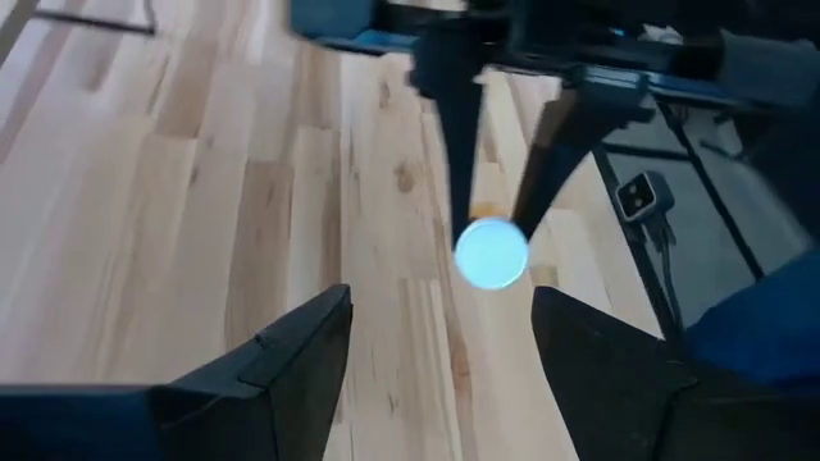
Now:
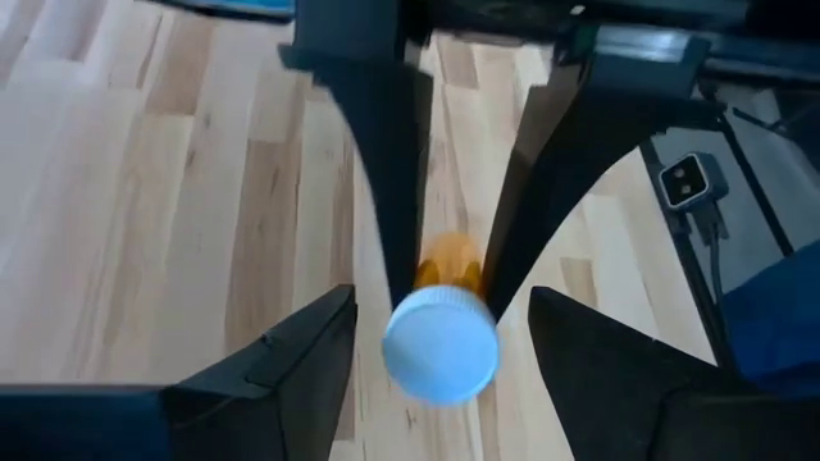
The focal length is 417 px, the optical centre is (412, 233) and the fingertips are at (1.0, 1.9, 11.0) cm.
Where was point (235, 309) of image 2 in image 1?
[233, 309]
